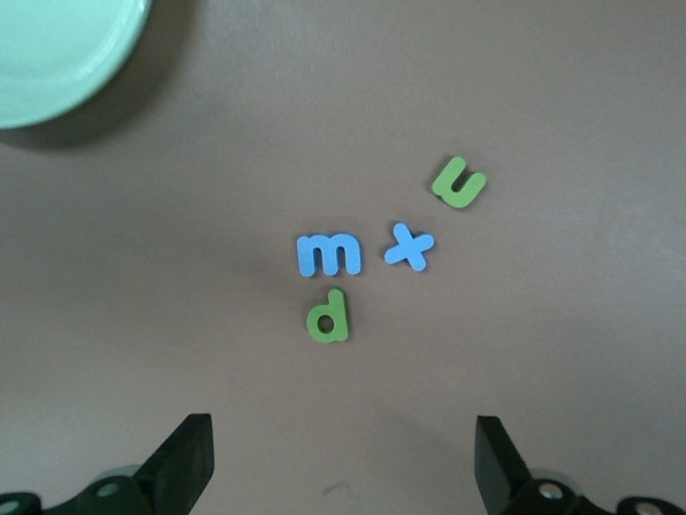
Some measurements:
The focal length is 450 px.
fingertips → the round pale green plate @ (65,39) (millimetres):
265
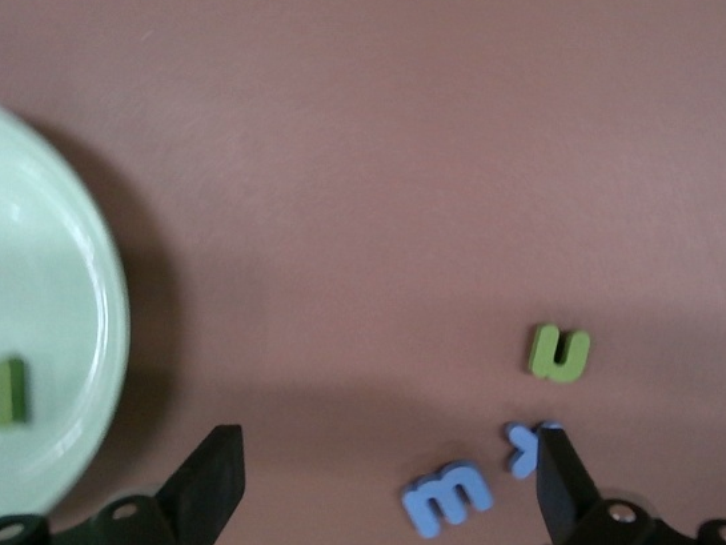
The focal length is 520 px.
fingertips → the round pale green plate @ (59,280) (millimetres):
176
